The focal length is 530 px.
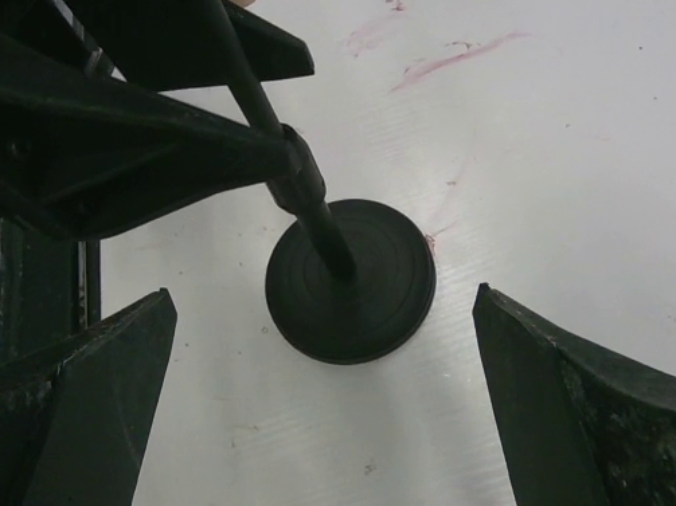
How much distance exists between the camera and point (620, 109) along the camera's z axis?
0.353 meters

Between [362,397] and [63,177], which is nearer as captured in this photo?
[63,177]

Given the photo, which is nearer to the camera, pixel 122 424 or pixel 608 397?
pixel 608 397

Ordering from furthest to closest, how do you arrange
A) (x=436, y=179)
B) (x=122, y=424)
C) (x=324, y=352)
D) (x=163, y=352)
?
(x=436, y=179) > (x=324, y=352) > (x=163, y=352) > (x=122, y=424)

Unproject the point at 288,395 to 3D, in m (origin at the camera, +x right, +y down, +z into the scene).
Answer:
(-0.030, 0.086, 0.323)

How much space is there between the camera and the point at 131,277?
0.389m

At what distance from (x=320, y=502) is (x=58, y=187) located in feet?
0.719

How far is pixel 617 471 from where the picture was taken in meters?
0.074

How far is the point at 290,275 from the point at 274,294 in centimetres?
1.6

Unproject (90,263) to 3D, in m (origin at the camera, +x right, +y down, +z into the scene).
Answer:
(-0.189, 0.008, 0.404)

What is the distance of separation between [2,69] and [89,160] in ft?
0.122

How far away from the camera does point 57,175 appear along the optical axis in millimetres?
162

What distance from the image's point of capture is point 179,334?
0.359 metres

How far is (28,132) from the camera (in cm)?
15.3

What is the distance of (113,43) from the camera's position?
187 mm

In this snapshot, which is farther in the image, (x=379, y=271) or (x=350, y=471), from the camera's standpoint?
(x=379, y=271)

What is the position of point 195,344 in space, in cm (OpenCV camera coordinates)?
(-9.4, 6.0, 35.3)

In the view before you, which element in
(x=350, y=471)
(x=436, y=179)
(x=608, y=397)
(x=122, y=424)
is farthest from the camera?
(x=436, y=179)

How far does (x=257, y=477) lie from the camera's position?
0.307m

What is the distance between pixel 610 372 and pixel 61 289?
0.402m

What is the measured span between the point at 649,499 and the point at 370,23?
1.450 feet

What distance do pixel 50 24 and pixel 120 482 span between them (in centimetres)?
15.3

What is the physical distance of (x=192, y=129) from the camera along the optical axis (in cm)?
15.0
